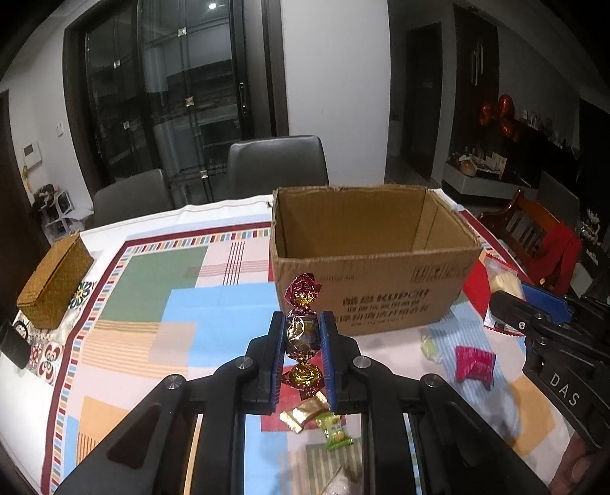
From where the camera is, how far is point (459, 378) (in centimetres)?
22.4

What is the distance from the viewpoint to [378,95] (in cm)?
104.8

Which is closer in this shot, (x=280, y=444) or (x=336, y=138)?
(x=280, y=444)

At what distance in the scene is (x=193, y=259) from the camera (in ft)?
1.478

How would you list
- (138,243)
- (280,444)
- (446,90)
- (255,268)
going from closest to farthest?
1. (280,444)
2. (255,268)
3. (138,243)
4. (446,90)

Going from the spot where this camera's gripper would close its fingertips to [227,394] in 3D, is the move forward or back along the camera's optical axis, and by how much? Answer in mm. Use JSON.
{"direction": "back", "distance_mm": 73}

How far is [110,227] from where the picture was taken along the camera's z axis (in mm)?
617

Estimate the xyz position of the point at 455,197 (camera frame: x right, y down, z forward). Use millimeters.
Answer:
(1628, -659, 2050)

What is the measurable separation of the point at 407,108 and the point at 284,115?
8.614 feet

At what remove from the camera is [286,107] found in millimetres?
1089

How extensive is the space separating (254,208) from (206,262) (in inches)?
8.72

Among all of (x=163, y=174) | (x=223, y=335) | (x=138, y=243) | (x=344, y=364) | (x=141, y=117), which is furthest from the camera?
(x=141, y=117)

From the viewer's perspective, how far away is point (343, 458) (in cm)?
18.2

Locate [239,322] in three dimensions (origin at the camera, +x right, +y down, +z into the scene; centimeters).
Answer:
(-9.3, 9.4, 33.1)

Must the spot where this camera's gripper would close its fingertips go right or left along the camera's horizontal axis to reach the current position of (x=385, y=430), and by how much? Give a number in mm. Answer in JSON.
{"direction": "right", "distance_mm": 21}

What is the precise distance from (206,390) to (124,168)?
1.953 meters

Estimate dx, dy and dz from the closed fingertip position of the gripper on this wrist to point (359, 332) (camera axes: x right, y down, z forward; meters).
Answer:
(0.077, 0.064, 0.165)

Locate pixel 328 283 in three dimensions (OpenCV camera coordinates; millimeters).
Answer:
(24, 23, 221)

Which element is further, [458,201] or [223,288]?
[458,201]

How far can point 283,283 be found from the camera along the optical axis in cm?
21.9

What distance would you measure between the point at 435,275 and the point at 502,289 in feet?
0.347

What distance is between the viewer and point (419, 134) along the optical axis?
8.385 feet

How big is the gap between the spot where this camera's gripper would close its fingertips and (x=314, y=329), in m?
0.023

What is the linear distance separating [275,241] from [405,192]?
0.214m

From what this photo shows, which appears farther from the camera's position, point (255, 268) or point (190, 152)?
point (190, 152)

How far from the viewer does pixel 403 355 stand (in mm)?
273

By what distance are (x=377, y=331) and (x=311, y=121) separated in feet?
3.992
